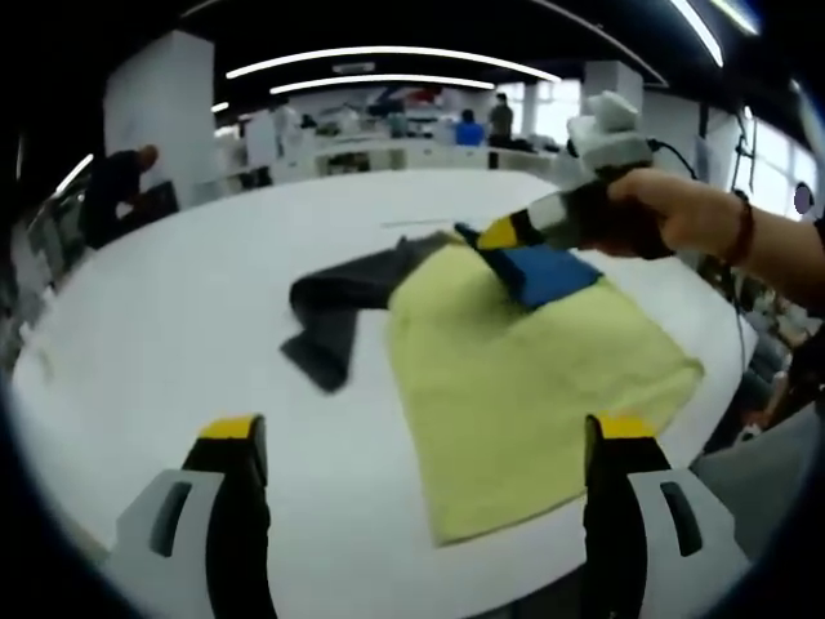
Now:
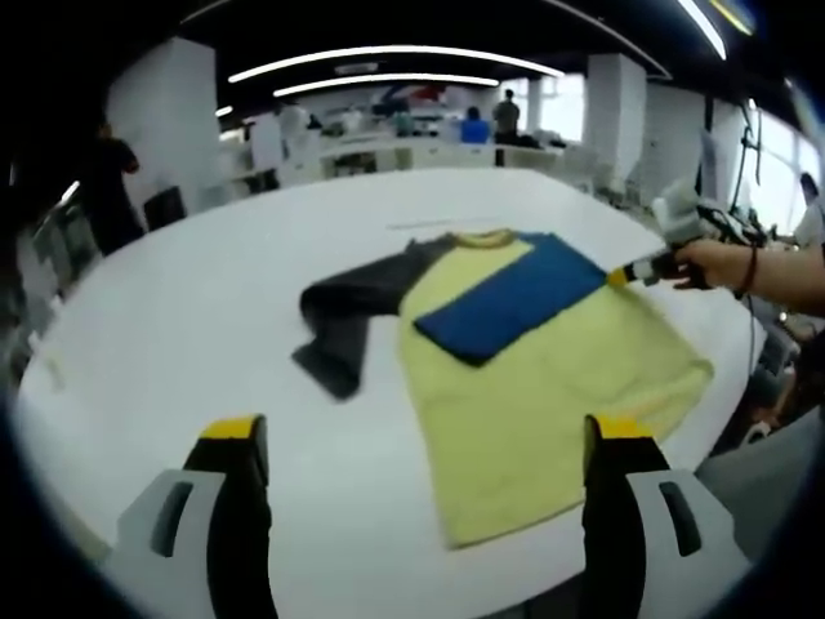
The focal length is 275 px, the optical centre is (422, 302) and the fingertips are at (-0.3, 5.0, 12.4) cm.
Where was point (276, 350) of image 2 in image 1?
[265, 342]
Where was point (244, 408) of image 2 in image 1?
[238, 404]
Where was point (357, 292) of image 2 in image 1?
[348, 286]
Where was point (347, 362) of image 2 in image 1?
[335, 355]
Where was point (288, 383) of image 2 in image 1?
[277, 376]
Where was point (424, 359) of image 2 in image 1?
[413, 352]
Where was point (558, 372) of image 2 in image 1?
[548, 367]
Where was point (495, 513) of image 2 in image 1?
[486, 509]
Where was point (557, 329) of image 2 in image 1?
[546, 325]
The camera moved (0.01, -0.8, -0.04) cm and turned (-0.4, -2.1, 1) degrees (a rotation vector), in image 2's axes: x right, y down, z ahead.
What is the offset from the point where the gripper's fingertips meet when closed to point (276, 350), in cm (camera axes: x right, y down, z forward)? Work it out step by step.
In image 1: (265, 342)
Lens distortion: too large to triangulate
Depth ≈ 27.2 cm
Right of the camera ≈ -16.3 cm
Down from the camera ≈ 5.3 cm
Offset = (right, down, depth) − fingertips = (-16.3, 5.3, 27.2) − (-0.3, 5.0, 12.4) = (-16.0, 0.3, 14.8) cm
If I closed now, would that point be between the fingertips? no
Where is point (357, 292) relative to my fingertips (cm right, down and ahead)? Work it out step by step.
In image 1: (348, 286)
Lens distortion: small
Corrected for the turn = (348, 286) rotated by (0.4, 2.1, -1) degrees = (358, 285)
Disparity in y = 285 − 292 = -7 px, too small to triangulate
Depth ≈ 31.6 cm
Right of the camera = (x − centre x) × depth / focal length = (357 − 422) × 31.6 / 275 = -7.5 cm
Down from the camera = (y − centre y) × depth / focal length = (292 − 302) × 31.6 / 275 = -1.1 cm
Offset = (right, down, depth) − fingertips = (-7.5, -1.1, 31.6) − (-0.3, 5.0, 12.4) = (-7.2, -6.1, 19.2) cm
If I closed now, would that point be between the fingertips? no
